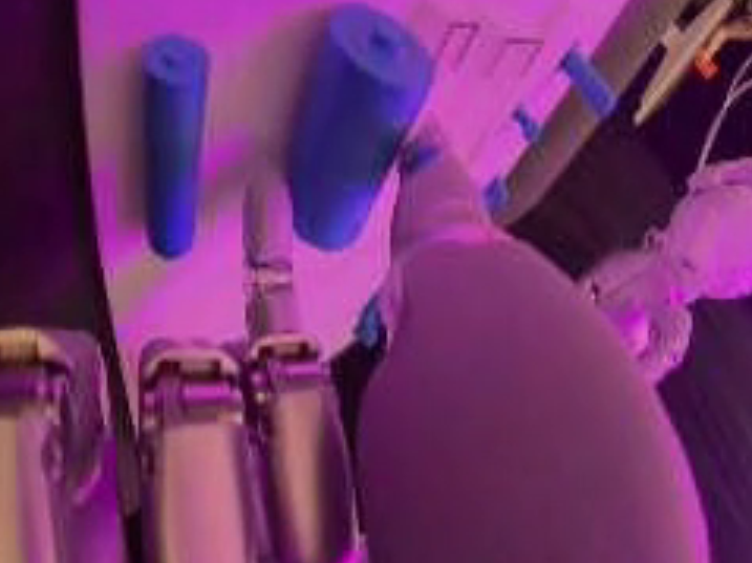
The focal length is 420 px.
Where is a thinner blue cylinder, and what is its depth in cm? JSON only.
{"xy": [177, 139], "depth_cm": 8.4}
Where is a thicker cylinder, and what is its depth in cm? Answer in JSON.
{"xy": [353, 117], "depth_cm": 11.1}
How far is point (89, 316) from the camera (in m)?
0.13
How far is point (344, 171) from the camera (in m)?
0.12
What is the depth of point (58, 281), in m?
0.11
